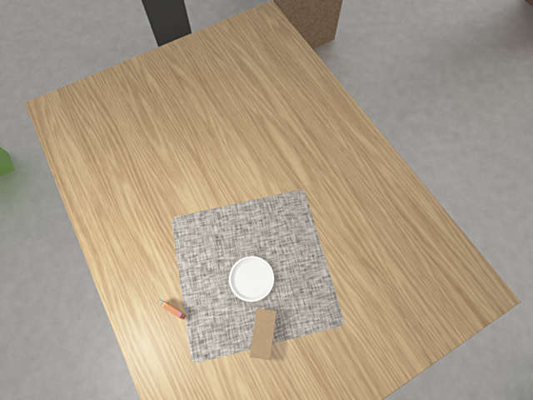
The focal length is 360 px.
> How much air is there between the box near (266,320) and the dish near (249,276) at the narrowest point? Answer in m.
0.022
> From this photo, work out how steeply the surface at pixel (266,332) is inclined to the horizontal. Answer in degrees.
0
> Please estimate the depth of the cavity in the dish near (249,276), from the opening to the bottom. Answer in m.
0.015
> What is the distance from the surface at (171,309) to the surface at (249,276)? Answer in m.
0.234
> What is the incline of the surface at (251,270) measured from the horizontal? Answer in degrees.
0
